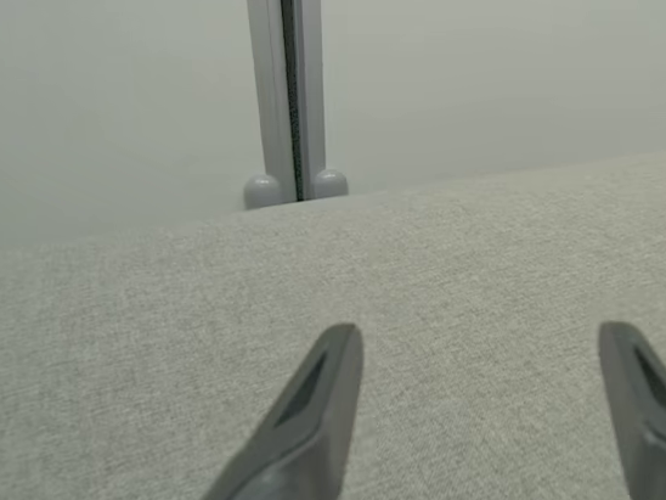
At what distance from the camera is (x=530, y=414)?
0.173 metres

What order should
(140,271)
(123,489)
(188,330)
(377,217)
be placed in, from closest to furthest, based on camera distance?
(123,489), (188,330), (140,271), (377,217)

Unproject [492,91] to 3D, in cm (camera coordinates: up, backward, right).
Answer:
(18.9, -69.9, 18.7)

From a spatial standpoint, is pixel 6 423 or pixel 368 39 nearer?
pixel 6 423

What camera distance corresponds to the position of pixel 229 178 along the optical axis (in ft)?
2.153

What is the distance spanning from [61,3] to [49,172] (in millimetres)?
143

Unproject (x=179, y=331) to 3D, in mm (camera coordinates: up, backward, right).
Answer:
(-29, -231, -53)

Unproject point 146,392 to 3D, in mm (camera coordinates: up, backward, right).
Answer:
(-45, -202, -56)

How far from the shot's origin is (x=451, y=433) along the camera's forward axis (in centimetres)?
17.0

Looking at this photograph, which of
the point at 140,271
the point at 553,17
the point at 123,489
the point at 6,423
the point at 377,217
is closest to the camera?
the point at 123,489

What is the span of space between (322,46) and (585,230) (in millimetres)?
407

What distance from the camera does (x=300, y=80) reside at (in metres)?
0.635

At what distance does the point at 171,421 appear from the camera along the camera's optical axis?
190mm

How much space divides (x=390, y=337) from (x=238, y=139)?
46.4 cm

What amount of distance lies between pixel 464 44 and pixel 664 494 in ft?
2.159

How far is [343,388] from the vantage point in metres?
0.090

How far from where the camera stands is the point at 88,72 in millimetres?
575

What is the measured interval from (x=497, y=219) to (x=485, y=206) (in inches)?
0.77

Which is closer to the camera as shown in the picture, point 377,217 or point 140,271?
point 140,271

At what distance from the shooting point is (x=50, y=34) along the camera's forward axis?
21.84 inches

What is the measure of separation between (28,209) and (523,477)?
1.845 feet

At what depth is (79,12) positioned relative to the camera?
1.815 feet

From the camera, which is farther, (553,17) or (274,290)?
(553,17)
